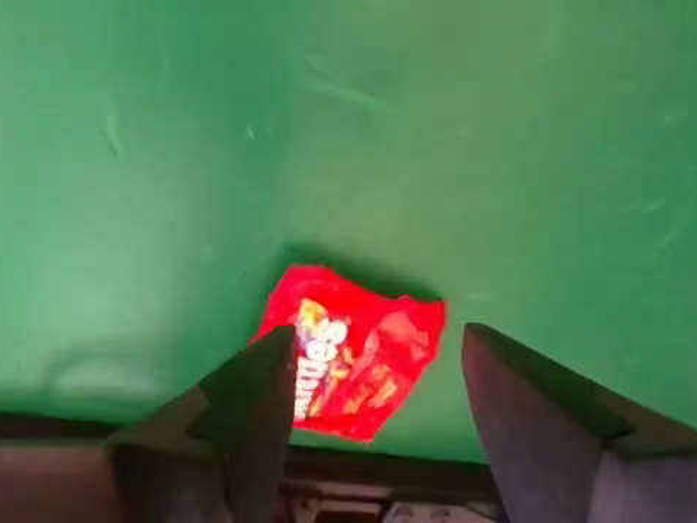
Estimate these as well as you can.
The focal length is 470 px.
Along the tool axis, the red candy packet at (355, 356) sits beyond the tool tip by 5.6 cm.
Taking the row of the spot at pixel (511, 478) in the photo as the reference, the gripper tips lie above it.
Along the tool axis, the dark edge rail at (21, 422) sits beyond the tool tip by 5.4 cm.
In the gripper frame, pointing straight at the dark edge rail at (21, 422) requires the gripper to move down.
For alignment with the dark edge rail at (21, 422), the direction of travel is left.
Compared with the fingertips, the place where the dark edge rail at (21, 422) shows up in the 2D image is lower.
